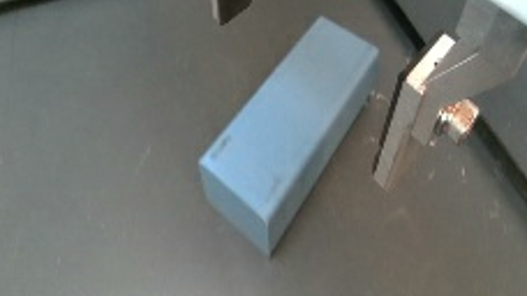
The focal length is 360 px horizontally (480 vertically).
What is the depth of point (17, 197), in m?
0.184
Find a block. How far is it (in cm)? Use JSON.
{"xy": [266, 160], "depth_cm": 16.2}
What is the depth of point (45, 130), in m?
0.206
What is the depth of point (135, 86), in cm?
22.2
